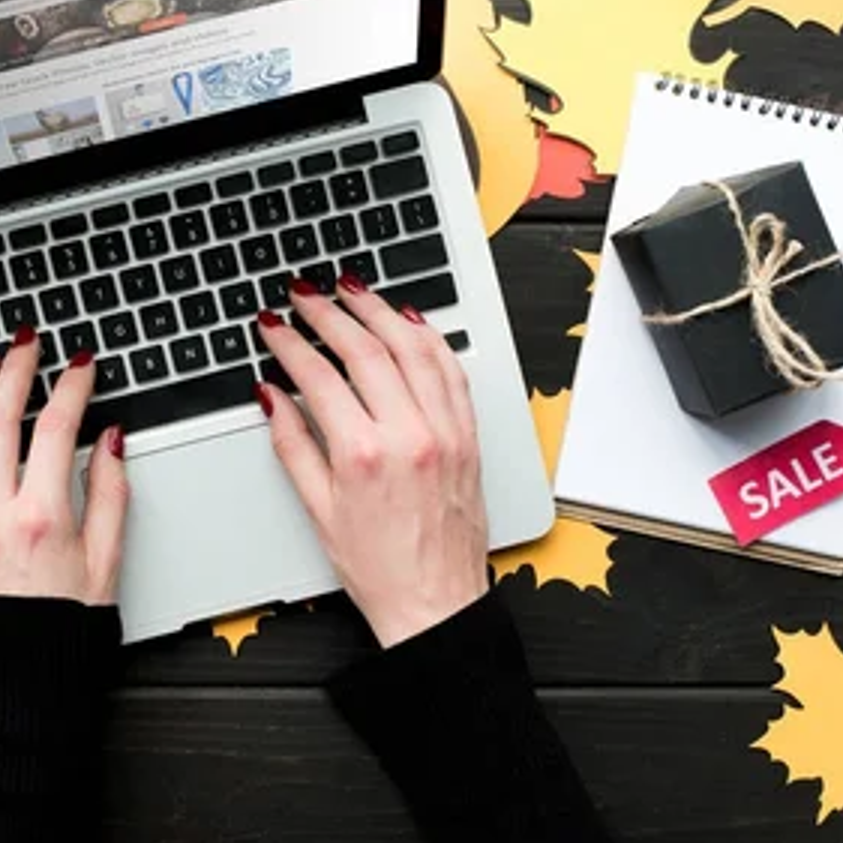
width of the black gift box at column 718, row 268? 3.5 in
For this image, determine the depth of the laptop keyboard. 30.3 in
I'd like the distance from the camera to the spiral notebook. 31.5 in
